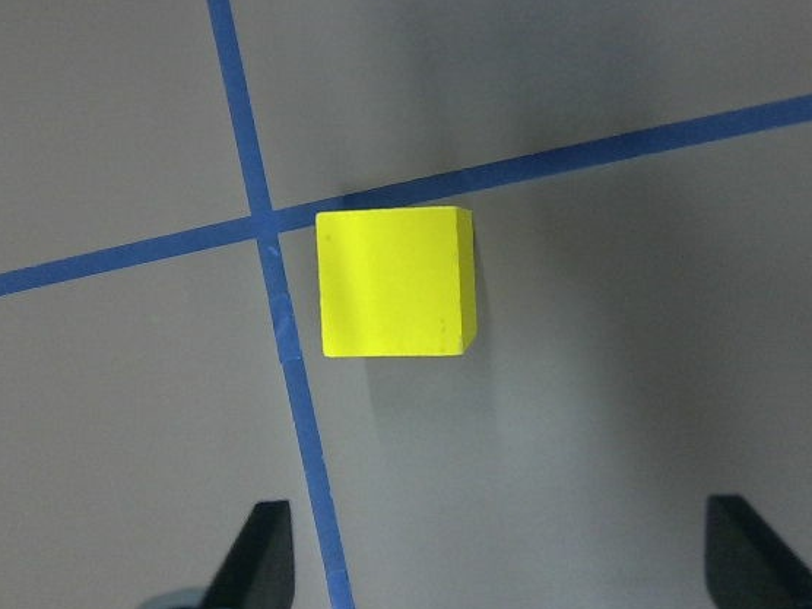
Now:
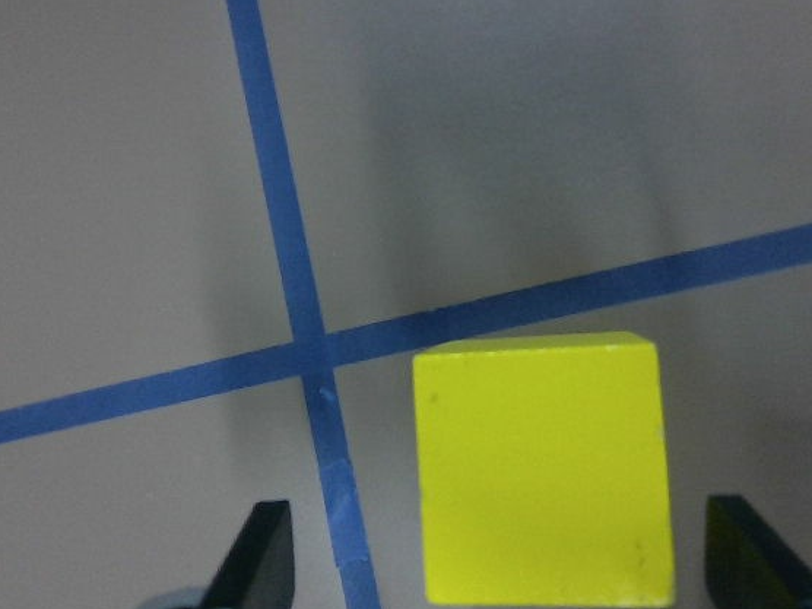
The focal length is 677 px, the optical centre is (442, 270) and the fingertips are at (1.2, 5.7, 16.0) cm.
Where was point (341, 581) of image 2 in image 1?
[283, 373]
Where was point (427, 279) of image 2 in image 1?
[342, 174]
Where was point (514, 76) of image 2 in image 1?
[407, 32]
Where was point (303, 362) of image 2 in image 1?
[257, 229]
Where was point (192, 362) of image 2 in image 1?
[179, 230]
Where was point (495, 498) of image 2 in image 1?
[362, 295]
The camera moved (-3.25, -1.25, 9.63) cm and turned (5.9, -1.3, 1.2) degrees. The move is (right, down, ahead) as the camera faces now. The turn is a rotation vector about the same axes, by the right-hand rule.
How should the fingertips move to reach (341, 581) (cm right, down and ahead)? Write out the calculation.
In image 1: (283, 373)
Lens distortion: small
Without the rotation = (283, 373) rotated by (-5.9, 1.3, -1.2) degrees = (299, 448)
Parallax in y = 448 - 581 = -133 px
Pixels from centre = 448 - 270 = 178 px
Depth = (focal length · move down - pixels from centre · move ahead) / parallax = (677 · (-1.25) - 178 · 9.63) / (-133) = (-846.25 - 1714.14) / (-133) = -2560.39 / (-133) = 19.3 cm
Right of the camera = (x - centre x) · depth / focal length = (341 - 442) · 19.3 / 677 = -2.9 cm
Down from the camera = (y - centre y) · depth / focal length = (581 - 270) · 19.3 / 677 = 8.9 cm
Offset = (right, down, depth) - fingertips = (-2.9, 8.9, 19.3) - (1.2, 5.7, 16.0) = (-4.1, 3.2, 3.3) cm
Between the fingers? no
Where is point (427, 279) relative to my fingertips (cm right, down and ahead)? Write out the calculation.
In image 1: (342, 174)
Lens distortion: small
Without the rotation = (342, 174) rotated by (-5.9, 1.3, -1.2) degrees = (357, 246)
Parallax in x = 357 - 427 = -70 px
Pixels from centre = 357 - 442 = -85 px
Depth = (focal length · move right - pixels from centre · move ahead) / parallax = (677 · (-3.25) - (-85) · 9.63) / (-70) = (-2200.25 - (-818.55)) / (-70) = -1381.7 / (-70) = 19.7 cm
Right of the camera = (x - centre x) · depth / focal length = (427 - 442) · 19.7 / 677 = -0.4 cm
Down from the camera = (y - centre y) · depth / focal length = (279 - 270) · 19.7 / 677 = 0.3 cm
Offset = (right, down, depth) - fingertips = (-0.4, 0.3, 19.7) - (1.2, 5.7, 16.0) = (-1.6, -5.4, 3.7) cm
Between the fingers? no
